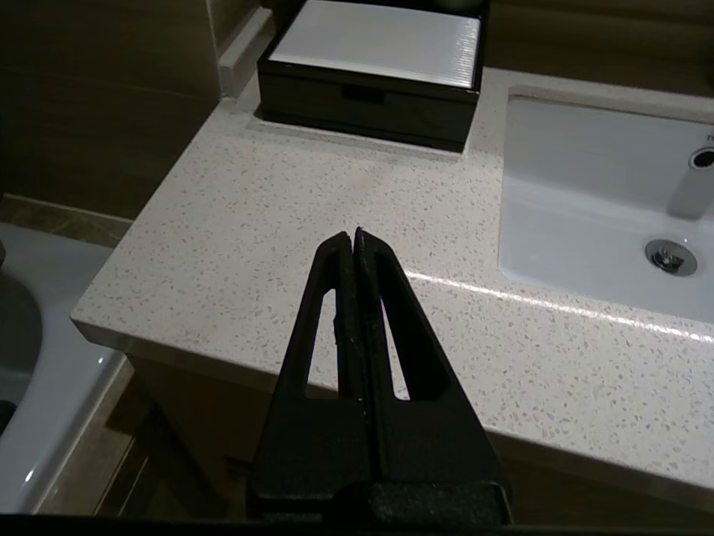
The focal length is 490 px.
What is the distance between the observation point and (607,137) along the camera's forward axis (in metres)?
0.611

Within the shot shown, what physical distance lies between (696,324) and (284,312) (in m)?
0.309

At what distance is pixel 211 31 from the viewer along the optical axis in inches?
18.78

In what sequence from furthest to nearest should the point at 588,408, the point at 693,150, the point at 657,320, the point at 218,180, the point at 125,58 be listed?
the point at 693,150
the point at 125,58
the point at 218,180
the point at 657,320
the point at 588,408

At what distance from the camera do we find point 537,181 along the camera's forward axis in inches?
26.02

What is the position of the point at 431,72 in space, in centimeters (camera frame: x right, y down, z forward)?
(6.8, -18.4, 46.8)

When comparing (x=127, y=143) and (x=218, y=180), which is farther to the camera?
(x=127, y=143)

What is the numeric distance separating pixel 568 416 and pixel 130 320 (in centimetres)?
31.9

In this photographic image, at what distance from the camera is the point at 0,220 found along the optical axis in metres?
0.754

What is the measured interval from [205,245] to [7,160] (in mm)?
540

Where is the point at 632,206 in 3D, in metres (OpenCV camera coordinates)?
(0.352, -0.079, 0.660)

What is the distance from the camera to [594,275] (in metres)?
0.605

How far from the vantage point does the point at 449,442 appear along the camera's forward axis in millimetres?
79

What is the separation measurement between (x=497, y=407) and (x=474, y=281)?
0.105 m

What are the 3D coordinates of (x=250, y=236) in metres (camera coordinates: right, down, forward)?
(-0.093, -0.027, 0.415)

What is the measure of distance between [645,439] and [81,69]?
25.78 inches

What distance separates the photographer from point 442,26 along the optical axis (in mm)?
525

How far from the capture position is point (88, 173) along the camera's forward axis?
2.276 ft

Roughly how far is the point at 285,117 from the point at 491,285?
273mm

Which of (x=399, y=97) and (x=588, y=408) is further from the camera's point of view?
(x=399, y=97)

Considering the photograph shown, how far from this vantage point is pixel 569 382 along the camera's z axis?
13.71 inches

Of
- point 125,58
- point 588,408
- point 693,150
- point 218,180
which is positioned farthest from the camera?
point 693,150

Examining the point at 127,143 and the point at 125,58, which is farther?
the point at 127,143
